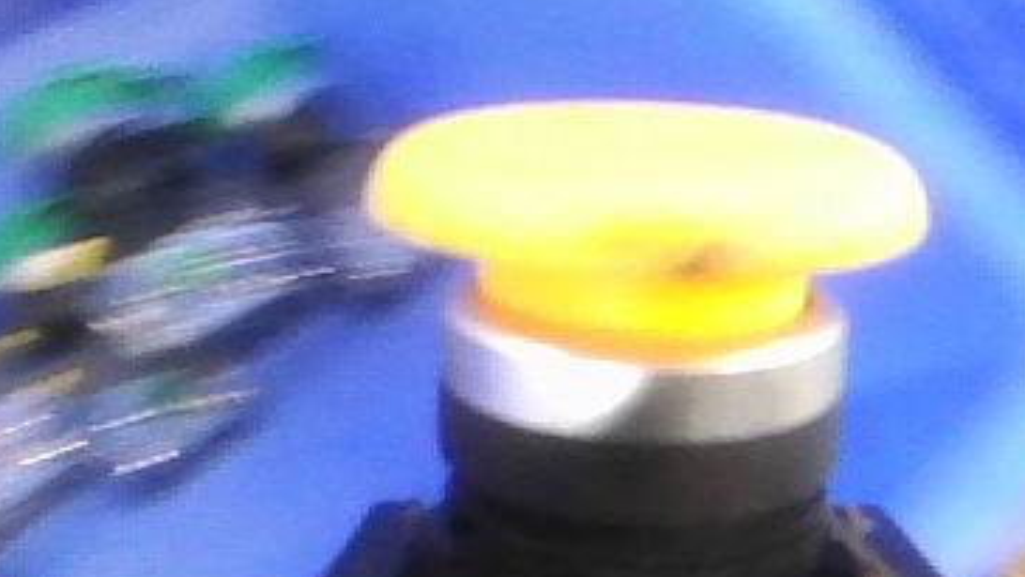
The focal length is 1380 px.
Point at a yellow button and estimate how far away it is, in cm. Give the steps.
Position in the image: (660, 223)
Edges: (384, 223), (925, 223)
Size in pixels = 925 - 384 = 541 px
Physical size: about 3.7 cm
Depth = focal length * physical size / size in pixels = 1380 * 3.7 / 541 = 9.4 cm
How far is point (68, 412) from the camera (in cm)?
33.0
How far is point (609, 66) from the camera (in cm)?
30.7
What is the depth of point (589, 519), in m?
0.094
